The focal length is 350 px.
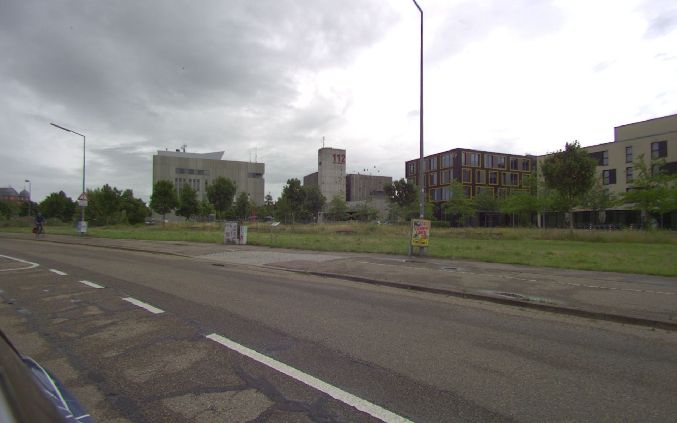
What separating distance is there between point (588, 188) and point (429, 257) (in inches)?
610

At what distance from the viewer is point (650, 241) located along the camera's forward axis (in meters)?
18.7

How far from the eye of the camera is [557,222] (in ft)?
203

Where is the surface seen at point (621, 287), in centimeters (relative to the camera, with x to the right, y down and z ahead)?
(502, 131, 613)

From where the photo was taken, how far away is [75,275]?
963cm

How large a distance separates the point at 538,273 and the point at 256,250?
1133cm

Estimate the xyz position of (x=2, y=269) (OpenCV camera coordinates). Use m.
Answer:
(-10.51, 1.82, 11.19)

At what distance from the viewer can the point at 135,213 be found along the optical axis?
66.3 m

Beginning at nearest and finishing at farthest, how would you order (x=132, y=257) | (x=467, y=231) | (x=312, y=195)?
(x=132, y=257), (x=467, y=231), (x=312, y=195)

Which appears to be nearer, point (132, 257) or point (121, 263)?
point (121, 263)

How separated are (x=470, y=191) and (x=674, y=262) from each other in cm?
6496

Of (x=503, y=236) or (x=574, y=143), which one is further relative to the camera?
(x=503, y=236)

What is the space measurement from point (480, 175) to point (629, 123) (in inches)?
985

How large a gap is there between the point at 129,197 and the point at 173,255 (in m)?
61.4

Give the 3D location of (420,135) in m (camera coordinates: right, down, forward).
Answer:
(2.98, -2.50, 12.04)

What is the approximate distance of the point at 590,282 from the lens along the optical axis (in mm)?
6776

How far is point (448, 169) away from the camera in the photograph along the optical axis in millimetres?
73395

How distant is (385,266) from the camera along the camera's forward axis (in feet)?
31.5

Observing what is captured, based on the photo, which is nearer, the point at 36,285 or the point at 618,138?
the point at 36,285

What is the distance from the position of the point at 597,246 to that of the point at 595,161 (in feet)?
20.4

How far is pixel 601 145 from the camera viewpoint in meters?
55.8

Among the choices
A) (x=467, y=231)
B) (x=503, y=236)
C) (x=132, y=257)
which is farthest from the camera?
(x=467, y=231)

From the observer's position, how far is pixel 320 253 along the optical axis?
14.4 meters
